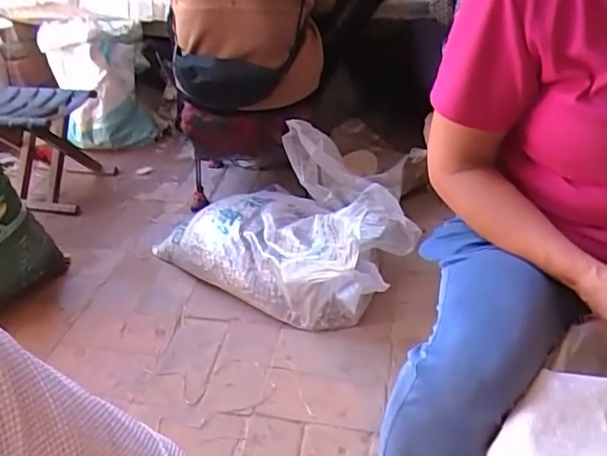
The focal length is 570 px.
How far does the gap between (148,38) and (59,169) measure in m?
0.456

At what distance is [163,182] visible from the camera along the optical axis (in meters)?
1.624

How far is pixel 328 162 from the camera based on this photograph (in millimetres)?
1280

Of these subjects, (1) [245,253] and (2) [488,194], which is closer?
(2) [488,194]

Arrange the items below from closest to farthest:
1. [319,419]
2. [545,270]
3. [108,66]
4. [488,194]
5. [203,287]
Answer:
[545,270]
[488,194]
[319,419]
[203,287]
[108,66]

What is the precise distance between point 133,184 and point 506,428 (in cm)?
133.3

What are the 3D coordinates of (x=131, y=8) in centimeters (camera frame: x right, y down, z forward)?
(-47.1, -60.0, 155.0)

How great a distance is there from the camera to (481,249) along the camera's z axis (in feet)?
2.278

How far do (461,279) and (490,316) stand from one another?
90 millimetres

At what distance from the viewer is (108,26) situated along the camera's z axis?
5.155ft

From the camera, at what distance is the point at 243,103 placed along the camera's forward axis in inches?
50.50

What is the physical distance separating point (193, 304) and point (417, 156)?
0.670 metres

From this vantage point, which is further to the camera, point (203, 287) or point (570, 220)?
point (203, 287)

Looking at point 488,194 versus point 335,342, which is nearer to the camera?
point 488,194

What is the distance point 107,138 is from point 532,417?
1.470 m

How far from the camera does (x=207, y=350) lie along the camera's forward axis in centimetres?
115.6

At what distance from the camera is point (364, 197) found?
3.735ft

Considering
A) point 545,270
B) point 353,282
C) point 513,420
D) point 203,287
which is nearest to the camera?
point 513,420

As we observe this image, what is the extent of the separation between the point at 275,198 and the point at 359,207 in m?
0.290

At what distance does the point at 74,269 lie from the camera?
1347 mm

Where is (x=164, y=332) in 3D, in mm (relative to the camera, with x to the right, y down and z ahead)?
(-296, 223, 1207)

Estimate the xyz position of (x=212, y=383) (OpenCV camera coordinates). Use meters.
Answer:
(-0.175, 0.300, 1.093)

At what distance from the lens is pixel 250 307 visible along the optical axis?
4.001ft
